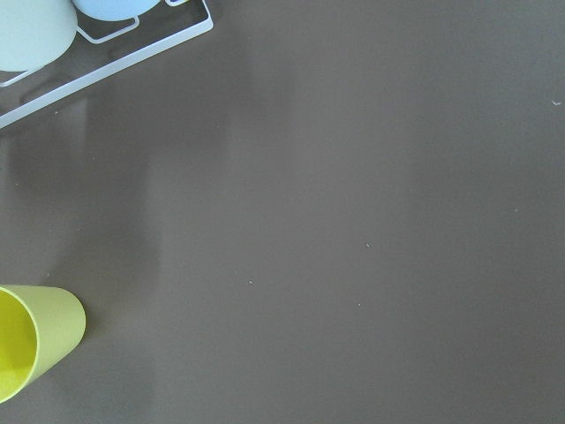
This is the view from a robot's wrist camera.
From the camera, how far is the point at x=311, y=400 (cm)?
The distance from the camera to the point at x=311, y=400 is 32.8 centimetres.

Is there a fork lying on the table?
No, there isn't.

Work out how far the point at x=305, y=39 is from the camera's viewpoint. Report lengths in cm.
The distance from the camera to the point at x=305, y=39 is 35.1 centimetres.

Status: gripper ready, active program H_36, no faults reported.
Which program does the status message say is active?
H_36

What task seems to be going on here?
It looks like cups are being placed on or taken off a rack.

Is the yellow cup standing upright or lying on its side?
The yellow cup is lying on its side.

